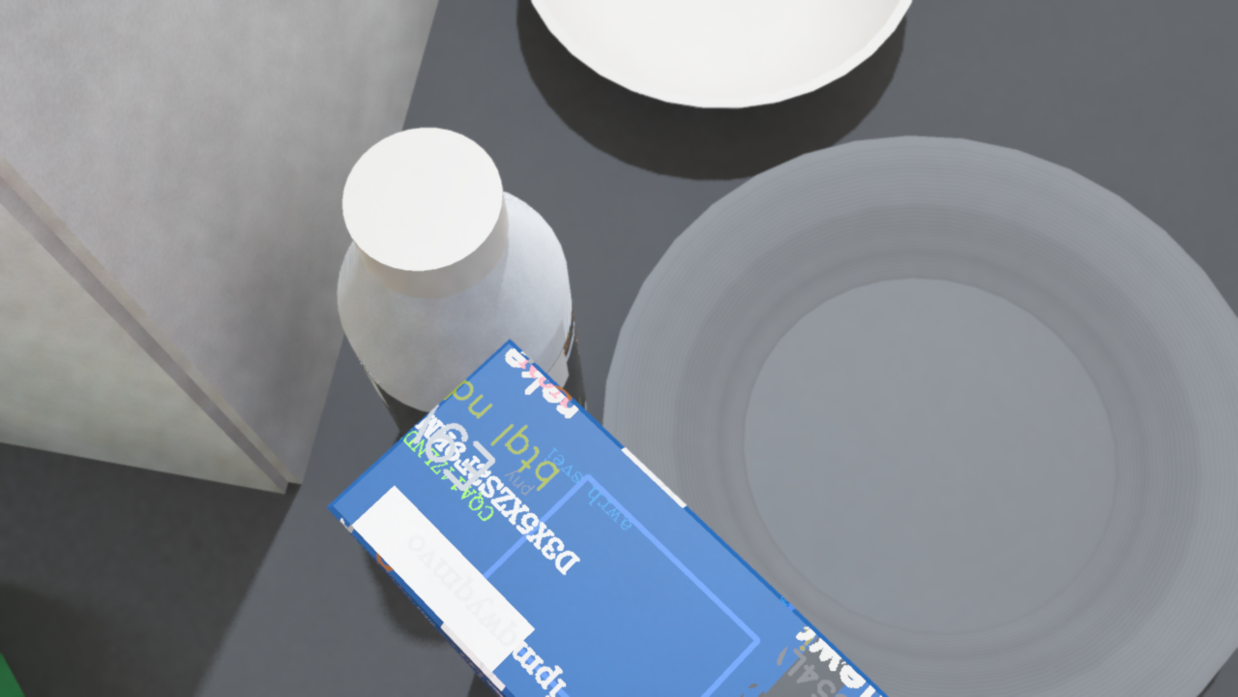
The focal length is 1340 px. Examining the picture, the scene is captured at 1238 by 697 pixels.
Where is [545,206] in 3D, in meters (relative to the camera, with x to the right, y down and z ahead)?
(-0.022, -0.042, 0.400)

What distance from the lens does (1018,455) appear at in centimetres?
36.4

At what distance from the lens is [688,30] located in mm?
416

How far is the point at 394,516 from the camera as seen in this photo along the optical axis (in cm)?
19.0

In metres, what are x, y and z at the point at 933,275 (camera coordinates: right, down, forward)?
(0.090, -0.021, 0.384)

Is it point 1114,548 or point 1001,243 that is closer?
point 1114,548

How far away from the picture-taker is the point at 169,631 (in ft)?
1.169

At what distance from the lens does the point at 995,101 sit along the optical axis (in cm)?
40.9

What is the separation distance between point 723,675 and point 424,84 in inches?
10.91

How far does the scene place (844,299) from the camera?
15.04 inches

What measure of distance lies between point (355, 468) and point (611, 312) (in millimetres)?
85

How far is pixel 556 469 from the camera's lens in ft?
0.628

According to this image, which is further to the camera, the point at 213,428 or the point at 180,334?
the point at 213,428

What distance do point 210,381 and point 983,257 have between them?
21.5cm

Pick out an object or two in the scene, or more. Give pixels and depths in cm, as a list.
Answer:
- bottle [448,273]: 24.9 cm

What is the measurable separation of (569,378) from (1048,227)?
0.153m

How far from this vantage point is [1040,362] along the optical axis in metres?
0.374

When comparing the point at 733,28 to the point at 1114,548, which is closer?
the point at 1114,548
